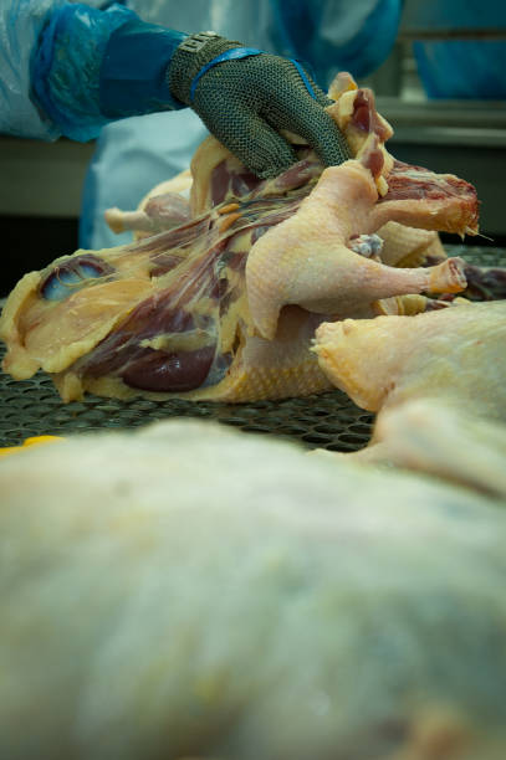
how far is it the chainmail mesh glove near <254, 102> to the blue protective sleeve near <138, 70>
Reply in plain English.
Approximately 160 mm.
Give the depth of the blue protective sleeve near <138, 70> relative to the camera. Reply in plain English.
Somewhere near 1198 mm.
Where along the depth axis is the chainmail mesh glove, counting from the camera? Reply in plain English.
It's about 1099 mm away.
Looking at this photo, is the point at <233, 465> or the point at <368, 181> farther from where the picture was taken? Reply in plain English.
The point at <368, 181>.
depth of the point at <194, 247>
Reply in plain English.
Approximately 1024 mm.
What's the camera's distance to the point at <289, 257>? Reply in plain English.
Depth: 930 mm.
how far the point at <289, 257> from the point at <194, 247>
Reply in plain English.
It's about 123 mm.
